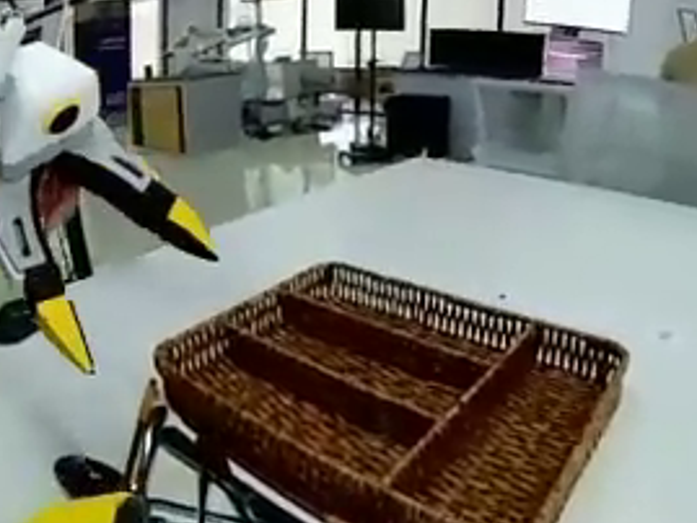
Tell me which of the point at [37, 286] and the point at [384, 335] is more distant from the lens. point at [384, 335]
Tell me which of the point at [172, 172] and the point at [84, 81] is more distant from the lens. point at [172, 172]
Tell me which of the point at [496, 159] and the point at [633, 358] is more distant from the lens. point at [496, 159]
